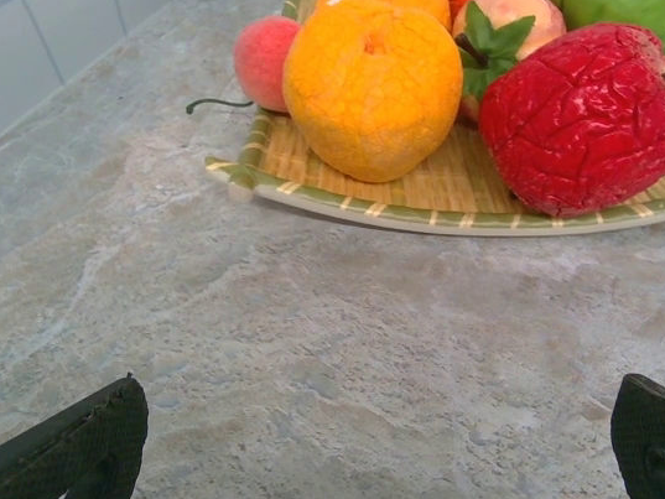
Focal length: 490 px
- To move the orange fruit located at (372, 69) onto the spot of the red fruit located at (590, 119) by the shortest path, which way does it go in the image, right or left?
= right
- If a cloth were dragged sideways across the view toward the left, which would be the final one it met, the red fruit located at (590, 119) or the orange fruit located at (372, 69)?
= the orange fruit
